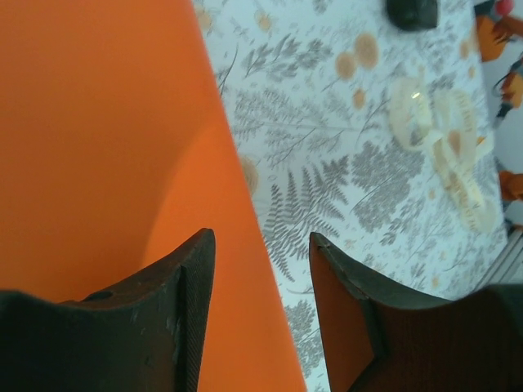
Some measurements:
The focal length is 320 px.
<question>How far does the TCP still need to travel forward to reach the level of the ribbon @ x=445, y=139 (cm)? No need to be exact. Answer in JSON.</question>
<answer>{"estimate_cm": 28}</answer>
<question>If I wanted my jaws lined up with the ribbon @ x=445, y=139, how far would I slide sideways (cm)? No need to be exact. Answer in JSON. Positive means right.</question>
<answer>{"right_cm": 26}</answer>
